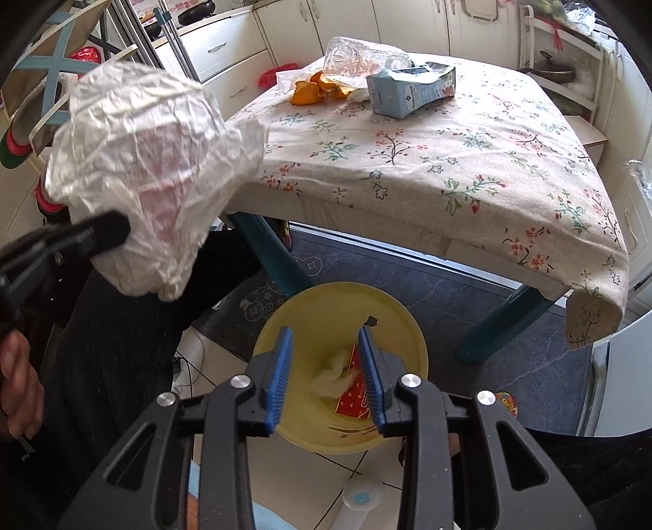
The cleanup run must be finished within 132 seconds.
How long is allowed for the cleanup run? 132 seconds
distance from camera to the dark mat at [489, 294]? 50.8 cm.
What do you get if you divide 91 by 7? Dividing 91 by 7 gives 13.
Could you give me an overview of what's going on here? This looks like a kitchen, with a cloth-covered table in front of pale cabinets. A gripper with blue-tipped jaws is in the foreground, with a yellow bin containing some rubbish just beyond it. On the left, a crumpled translucent plastic bag is held up by another dark gripper.
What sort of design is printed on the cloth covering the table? Small flowers and leafy sprigs
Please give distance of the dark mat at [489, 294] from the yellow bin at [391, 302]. 37.2 cm.
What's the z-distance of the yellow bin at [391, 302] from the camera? 30.4 cm.
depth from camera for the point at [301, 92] 26.0 cm.
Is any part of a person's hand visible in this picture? Yes, some fingers can be seen at the left edge.
